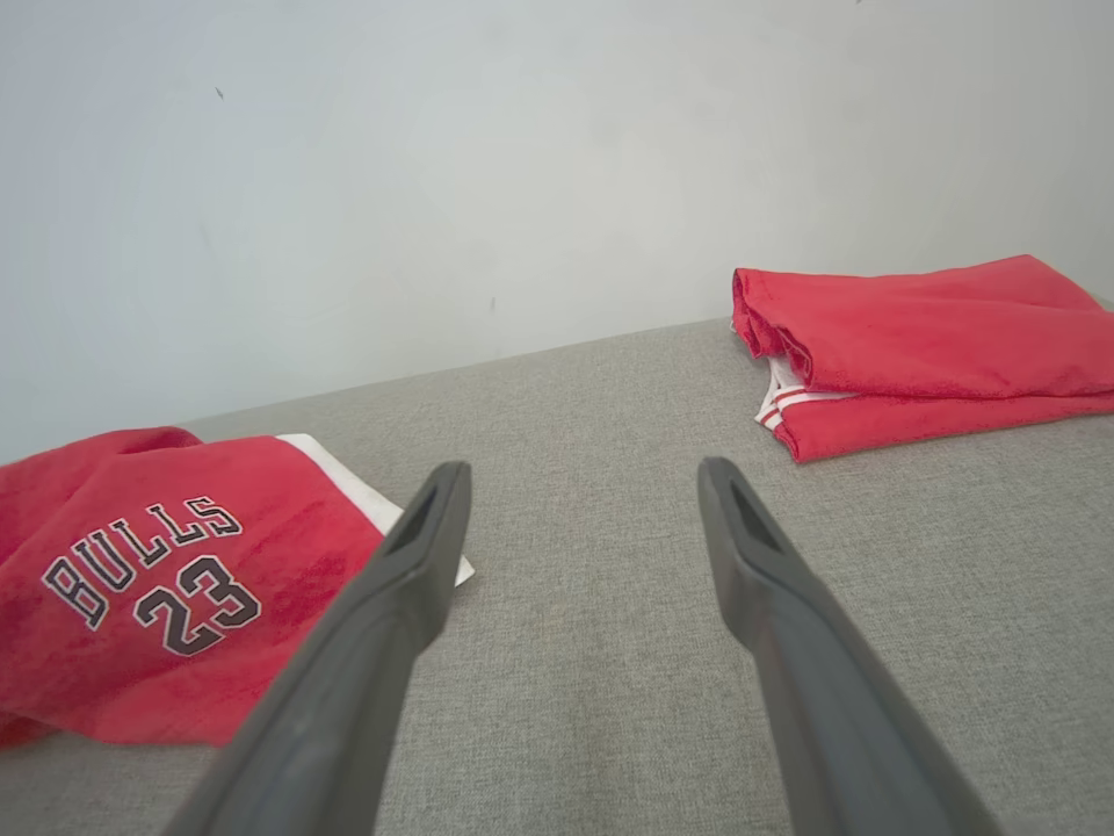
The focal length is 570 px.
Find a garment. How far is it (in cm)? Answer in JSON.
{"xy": [106, 578], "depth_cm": 19.7}
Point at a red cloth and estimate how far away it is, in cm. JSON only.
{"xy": [967, 350], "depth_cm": 29.3}
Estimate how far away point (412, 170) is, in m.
0.544
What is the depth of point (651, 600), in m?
0.229
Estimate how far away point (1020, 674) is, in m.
0.182
